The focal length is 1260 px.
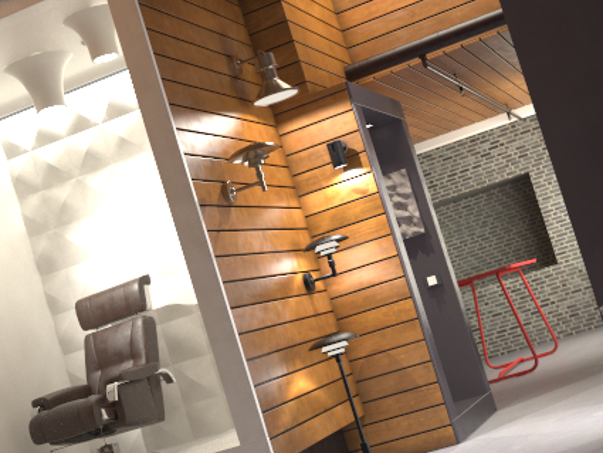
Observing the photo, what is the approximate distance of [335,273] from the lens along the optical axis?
7398 mm

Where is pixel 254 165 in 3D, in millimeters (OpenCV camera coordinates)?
(-247, -319, 6601)

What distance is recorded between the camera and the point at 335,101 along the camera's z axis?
25.5ft

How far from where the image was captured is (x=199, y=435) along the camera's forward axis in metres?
8.01

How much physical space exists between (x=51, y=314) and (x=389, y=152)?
263cm

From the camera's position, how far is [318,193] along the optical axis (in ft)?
25.6

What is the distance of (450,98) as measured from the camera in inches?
437

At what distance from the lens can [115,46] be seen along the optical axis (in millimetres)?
6914

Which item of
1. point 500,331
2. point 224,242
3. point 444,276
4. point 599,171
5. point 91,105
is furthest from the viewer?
point 500,331

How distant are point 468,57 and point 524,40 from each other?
3.59 metres

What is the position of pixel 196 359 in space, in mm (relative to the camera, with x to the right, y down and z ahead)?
(-673, 855, 8020)

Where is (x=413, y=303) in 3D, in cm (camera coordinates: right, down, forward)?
(68, 47, 765)

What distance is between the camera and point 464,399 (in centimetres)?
881

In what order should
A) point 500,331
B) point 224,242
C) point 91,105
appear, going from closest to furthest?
point 224,242, point 91,105, point 500,331

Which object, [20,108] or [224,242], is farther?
[20,108]

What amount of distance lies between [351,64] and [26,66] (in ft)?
8.17

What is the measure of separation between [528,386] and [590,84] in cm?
465

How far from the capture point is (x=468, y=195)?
52.6ft

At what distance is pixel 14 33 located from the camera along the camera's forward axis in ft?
22.4

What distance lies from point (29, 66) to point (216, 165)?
150cm

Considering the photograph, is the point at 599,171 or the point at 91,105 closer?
the point at 599,171

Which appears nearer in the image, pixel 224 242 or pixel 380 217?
pixel 224 242

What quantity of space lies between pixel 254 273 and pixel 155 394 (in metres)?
1.24
